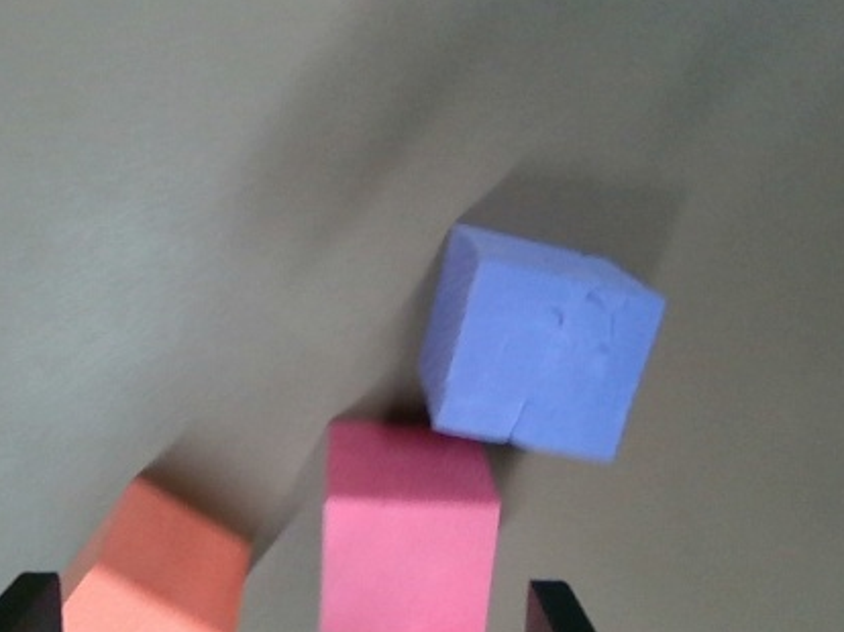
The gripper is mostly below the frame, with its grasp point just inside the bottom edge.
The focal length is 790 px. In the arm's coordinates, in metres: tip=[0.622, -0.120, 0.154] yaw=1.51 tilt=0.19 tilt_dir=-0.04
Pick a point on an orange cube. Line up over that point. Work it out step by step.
Orange cube: at (153, 608)
Where the gripper would land: (317, 369)
Gap right in the picture ≈ -0.058 m
Gap up in the picture ≈ -0.068 m
Picture right, in the arm's axes = (cos(yaw), sin(yaw)) = (cos(1.51), sin(1.51)) = (0.061, 0.998)
Picture up, in the arm's axes = (-sin(yaw), cos(yaw)) = (-0.998, 0.061)
Move = gap right × picture right + gap up × picture up = -0.058 × (0.061, 0.998) + (-0.068) × (-0.998, 0.061) = (0.064, -0.062) m
Goal = tip + move = (0.622, -0.120) + (0.064, -0.062) = (0.686, -0.182) m
Length of the move = √(0.064² + (-0.062)²) = 0.089 m
Already lined up (within 0.02 m)? 0.089 ≥ 0.02, so no
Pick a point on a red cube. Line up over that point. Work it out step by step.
Red cube: at (408, 531)
Where the gripper would land: (317, 369)
Gap right in the picture ≈ 0.032 m
Gap up in the picture ≈ -0.040 m
Picture right, in the arm's axes = (cos(yaw), sin(yaw)) = (cos(1.51), sin(1.51)) = (0.061, 0.998)
Picture up, in the arm's axes = (-sin(yaw), cos(yaw)) = (-0.998, 0.061)
Move = gap right × picture right + gap up × picture up = 0.032 × (0.061, 0.998) + (-0.040) × (-0.998, 0.061) = (0.042, 0.029) m
Goal = tip + move = (0.622, -0.120) + (0.042, 0.029) = (0.664, -0.091) m
Length of the move = √(0.042² + 0.029²) = 0.051 m
Already lined up (within 0.02 m)? 0.051 ≥ 0.02, so no
